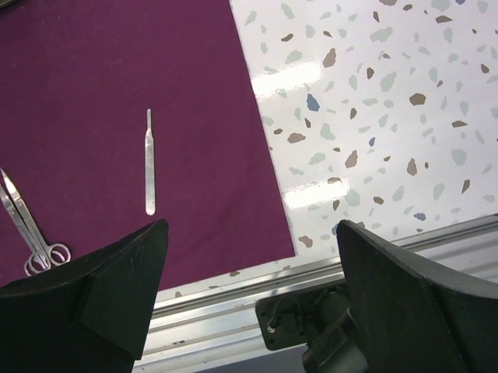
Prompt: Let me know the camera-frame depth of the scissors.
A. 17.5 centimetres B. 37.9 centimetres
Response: B. 37.9 centimetres

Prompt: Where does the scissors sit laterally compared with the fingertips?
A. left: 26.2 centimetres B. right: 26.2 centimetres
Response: A. left: 26.2 centimetres

